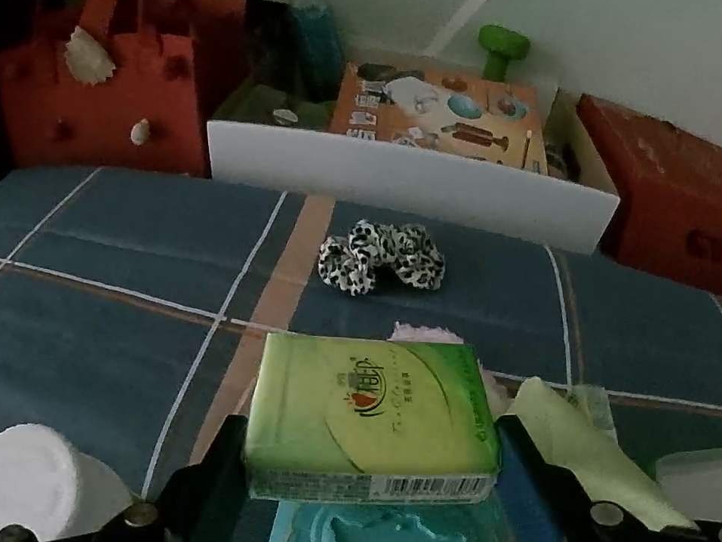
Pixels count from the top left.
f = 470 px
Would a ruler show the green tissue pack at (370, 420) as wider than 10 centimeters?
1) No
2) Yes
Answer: 1
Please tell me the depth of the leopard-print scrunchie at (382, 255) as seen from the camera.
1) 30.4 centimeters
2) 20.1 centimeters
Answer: 1
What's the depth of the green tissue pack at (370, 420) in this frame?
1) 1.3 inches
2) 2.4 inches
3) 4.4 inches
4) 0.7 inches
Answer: 3
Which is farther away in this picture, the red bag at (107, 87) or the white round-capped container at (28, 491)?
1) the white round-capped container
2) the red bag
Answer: 2
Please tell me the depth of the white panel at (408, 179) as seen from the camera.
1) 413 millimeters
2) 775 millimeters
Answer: 1
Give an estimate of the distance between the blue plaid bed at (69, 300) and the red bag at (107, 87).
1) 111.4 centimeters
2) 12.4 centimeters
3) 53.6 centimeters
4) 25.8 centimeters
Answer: 4
